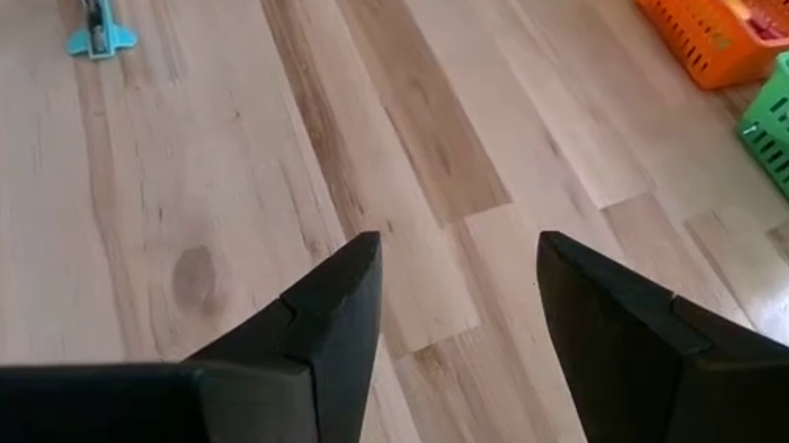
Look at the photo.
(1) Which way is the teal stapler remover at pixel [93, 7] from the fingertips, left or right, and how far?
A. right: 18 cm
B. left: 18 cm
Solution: B
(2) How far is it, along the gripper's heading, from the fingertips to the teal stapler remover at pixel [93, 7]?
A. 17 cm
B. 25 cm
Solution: A
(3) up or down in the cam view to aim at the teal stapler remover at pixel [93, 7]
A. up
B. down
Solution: A
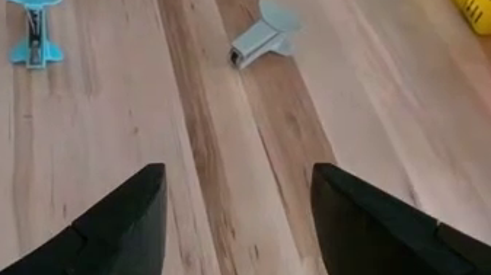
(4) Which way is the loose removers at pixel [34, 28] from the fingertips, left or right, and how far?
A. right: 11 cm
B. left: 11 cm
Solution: B
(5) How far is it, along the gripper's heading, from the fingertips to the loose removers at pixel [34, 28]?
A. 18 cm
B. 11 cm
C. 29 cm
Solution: A
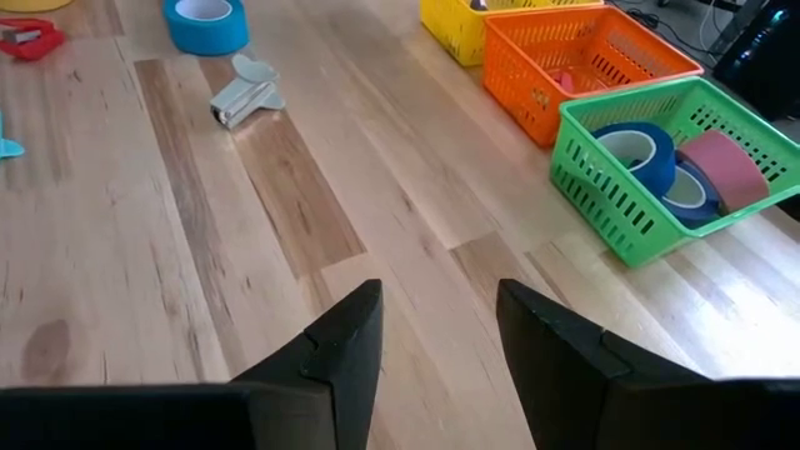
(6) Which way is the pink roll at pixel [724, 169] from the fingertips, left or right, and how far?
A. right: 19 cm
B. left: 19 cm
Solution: A
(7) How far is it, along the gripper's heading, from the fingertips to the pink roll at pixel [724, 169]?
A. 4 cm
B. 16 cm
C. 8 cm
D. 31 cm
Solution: B
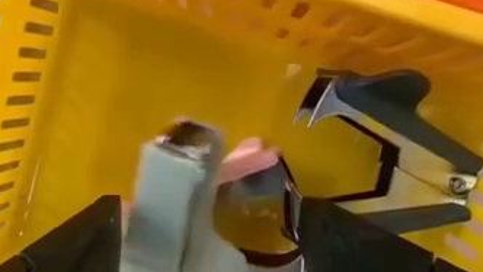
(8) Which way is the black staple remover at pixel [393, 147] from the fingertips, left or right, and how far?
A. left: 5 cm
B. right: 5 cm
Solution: B
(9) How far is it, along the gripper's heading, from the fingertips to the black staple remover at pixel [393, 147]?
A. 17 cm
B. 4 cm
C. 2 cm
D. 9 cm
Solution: C
